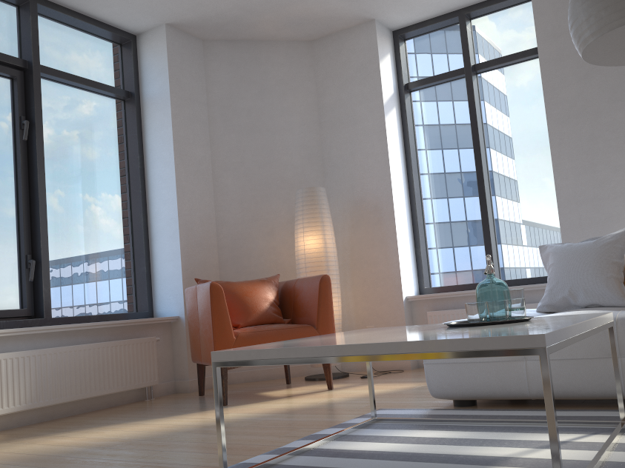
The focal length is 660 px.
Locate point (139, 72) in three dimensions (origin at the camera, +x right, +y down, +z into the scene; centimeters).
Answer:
(-146, -136, 558)

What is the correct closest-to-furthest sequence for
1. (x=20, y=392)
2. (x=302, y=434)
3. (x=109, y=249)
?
(x=302, y=434), (x=20, y=392), (x=109, y=249)

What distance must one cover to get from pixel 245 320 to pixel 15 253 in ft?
5.39

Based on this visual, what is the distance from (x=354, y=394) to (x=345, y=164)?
229 centimetres

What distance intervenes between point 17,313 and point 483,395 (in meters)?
3.09

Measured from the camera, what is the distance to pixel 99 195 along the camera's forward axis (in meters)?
5.21

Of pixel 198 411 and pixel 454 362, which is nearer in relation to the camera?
pixel 454 362

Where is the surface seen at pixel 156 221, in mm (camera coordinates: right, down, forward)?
(-1271, -105, 5378)

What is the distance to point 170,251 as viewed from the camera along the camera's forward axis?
5.28 m

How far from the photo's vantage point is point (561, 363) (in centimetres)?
297

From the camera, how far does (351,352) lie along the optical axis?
1904 millimetres

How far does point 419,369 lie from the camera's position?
5.29 m

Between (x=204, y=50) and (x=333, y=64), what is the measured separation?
1.14 metres

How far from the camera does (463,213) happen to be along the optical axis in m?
5.66

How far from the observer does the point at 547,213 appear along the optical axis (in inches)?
208

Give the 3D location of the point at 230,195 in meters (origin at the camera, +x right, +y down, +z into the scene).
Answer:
(-0.71, -0.33, 5.69)

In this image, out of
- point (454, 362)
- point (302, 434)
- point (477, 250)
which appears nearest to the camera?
point (302, 434)

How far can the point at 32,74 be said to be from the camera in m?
4.71

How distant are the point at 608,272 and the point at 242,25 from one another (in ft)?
11.9

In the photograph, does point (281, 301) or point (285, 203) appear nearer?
point (281, 301)

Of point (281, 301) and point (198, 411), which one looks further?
point (281, 301)

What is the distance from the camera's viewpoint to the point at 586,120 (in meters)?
4.72

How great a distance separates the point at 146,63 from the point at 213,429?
3.42 m
